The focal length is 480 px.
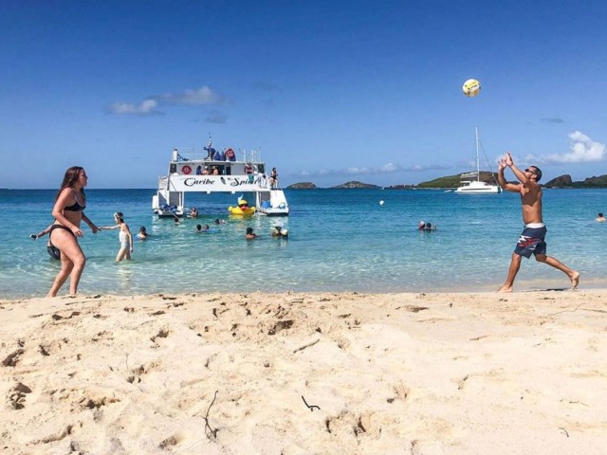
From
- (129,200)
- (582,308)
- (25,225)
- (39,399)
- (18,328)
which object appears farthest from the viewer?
(129,200)

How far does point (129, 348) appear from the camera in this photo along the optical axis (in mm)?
4059

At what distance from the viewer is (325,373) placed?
3.55m

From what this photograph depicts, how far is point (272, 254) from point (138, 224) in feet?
51.9

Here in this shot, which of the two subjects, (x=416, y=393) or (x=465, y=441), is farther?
(x=416, y=393)

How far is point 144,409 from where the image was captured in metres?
3.01

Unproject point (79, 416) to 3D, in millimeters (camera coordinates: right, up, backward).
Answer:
(-1334, -1127, -2908)

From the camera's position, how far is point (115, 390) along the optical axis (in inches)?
128

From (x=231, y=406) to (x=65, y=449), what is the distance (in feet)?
3.05

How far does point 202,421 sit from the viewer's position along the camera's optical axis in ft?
9.38

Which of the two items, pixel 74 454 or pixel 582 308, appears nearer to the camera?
pixel 74 454

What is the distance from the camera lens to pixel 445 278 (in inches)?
396

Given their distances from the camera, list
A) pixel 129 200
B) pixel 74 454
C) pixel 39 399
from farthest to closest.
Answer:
pixel 129 200 > pixel 39 399 > pixel 74 454

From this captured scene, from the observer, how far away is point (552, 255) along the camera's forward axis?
1297cm

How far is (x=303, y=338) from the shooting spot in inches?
171

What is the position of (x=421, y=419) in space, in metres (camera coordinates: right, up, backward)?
(0.70, -1.14, -2.85)

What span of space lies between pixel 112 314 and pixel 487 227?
69.1 feet

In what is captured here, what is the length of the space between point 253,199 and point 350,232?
95.6ft

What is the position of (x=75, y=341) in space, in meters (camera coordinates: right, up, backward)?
(-1.95, -0.98, -4.17)

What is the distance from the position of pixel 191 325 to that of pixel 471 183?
78.7 meters

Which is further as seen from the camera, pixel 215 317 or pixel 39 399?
pixel 215 317

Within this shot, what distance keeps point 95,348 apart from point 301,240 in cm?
1320

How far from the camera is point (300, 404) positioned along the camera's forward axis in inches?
120
